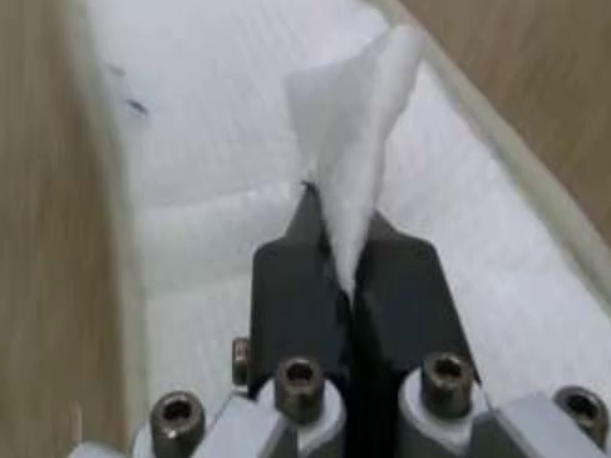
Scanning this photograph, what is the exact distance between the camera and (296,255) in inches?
4.79

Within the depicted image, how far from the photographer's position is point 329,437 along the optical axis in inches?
3.59

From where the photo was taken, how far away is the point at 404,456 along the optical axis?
0.095 meters

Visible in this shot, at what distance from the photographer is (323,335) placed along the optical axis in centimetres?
10.5

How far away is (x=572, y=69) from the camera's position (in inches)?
7.49

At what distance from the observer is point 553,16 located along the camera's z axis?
19.5 centimetres

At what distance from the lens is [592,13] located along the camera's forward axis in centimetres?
19.7

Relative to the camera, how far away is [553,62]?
0.191m

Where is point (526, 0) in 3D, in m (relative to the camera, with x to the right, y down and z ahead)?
(0.071, -0.055, 0.197)
